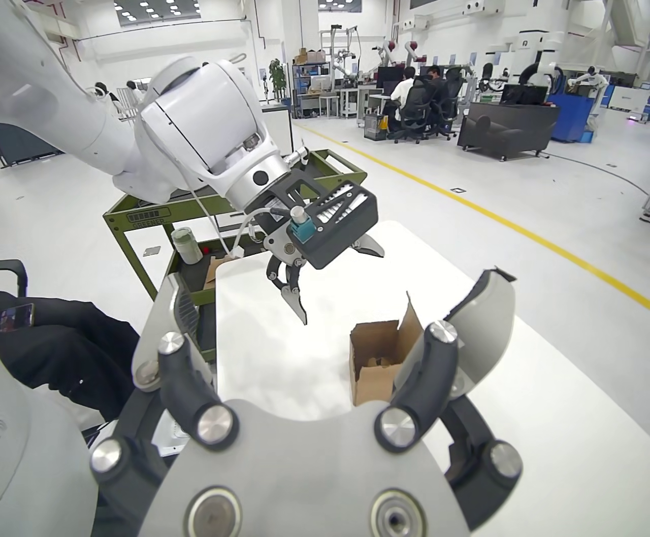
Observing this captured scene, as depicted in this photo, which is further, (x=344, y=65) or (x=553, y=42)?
(x=344, y=65)

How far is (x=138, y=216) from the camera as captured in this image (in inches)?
24.15

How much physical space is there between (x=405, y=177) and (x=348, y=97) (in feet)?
11.637

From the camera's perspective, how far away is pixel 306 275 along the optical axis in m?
0.649

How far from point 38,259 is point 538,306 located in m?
3.538

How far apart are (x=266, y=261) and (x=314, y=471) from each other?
0.673 meters

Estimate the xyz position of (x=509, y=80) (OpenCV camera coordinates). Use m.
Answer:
(2.647, -2.421, 2.990)

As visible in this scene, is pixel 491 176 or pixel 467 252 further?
pixel 491 176

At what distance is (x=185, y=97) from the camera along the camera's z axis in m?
0.211

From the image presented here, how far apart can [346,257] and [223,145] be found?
1.623 feet

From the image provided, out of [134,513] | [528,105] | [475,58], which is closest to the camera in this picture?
[134,513]

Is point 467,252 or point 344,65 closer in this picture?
point 467,252

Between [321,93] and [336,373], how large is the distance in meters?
6.575

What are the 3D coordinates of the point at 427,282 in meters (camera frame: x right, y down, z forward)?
(0.273, 0.053, 0.579)

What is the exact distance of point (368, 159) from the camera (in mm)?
3531

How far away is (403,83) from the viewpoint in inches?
137.63

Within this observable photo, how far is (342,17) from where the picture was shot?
18.440 ft

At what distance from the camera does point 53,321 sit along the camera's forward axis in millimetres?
639

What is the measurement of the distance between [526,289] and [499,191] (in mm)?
1569

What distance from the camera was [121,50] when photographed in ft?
15.014

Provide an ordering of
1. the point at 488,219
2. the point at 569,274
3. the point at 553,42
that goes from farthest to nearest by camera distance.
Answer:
the point at 553,42 → the point at 488,219 → the point at 569,274

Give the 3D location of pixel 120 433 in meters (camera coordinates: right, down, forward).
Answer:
(-0.055, 0.050, 0.068)

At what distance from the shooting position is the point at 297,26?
17.945 ft
